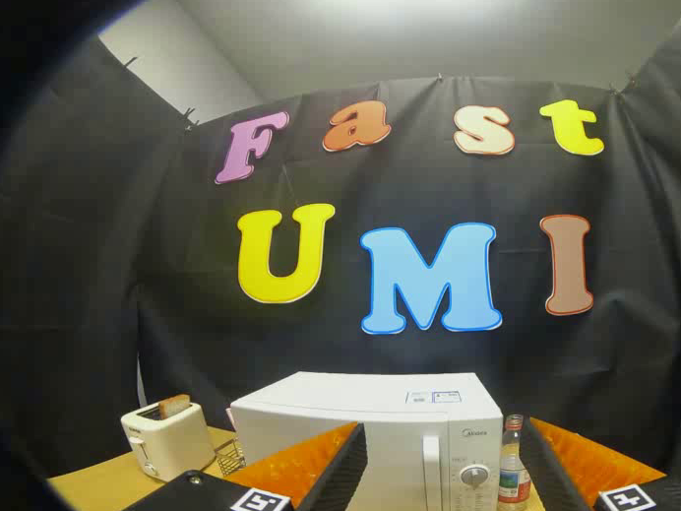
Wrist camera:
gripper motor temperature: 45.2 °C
What's the camera's distance to the bottle located at (x=512, y=468), in cm?
30.5 cm.
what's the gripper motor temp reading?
The gripper motor temperature is 45.2 °C.
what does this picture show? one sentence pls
A gripper's view of a microwave, a toaster and a bottle on a table in front of a black backdrop with colorful lettering.
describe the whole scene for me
A white microwave sits on a yellowish table, with a white toaster holding bread on its left and a bottle on its right. Behind them a black cloth backdrop has colorful letters spelling "Fast UMI". Two orange and black gripper fingers with square markers reach in from the bottom of the view.
Estimate, in the real 3D scene, the distance from the microwave located at (x=387, y=443) to the bottle located at (x=512, y=468). Give it in cm.
19.0 cm.
